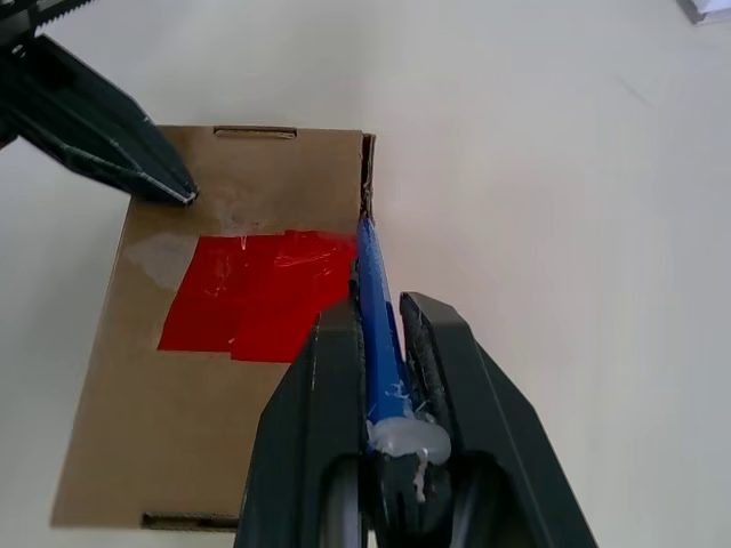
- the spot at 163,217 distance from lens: 15.5 cm.
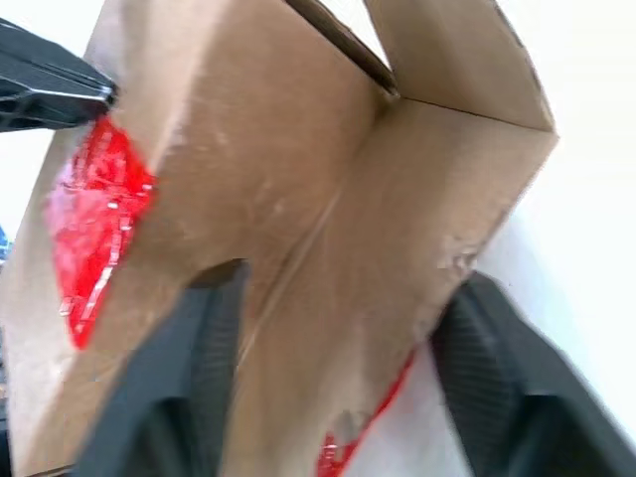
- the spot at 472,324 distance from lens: 6.7 cm.
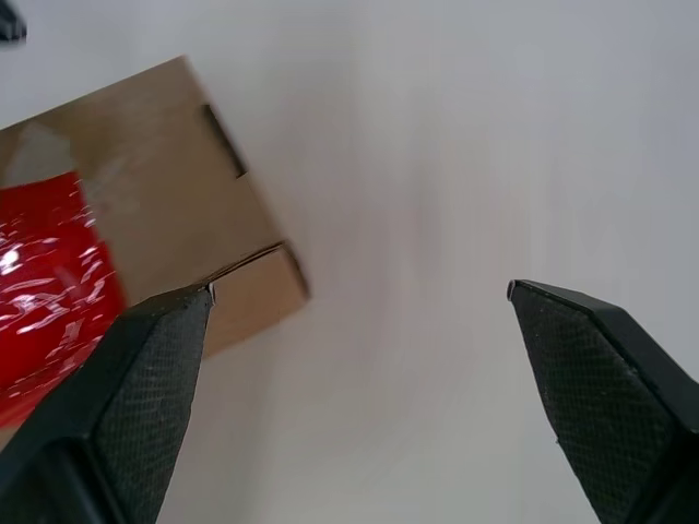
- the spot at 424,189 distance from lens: 20.1 cm.
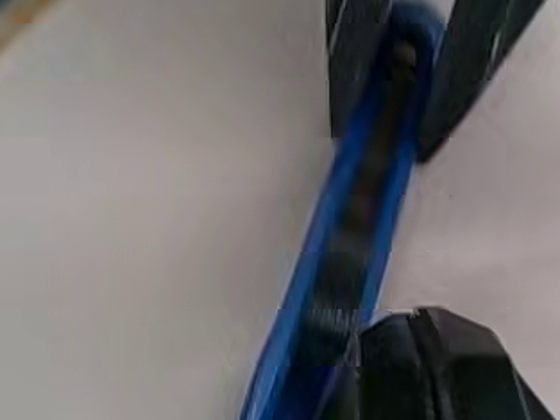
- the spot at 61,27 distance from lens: 14.5 cm.
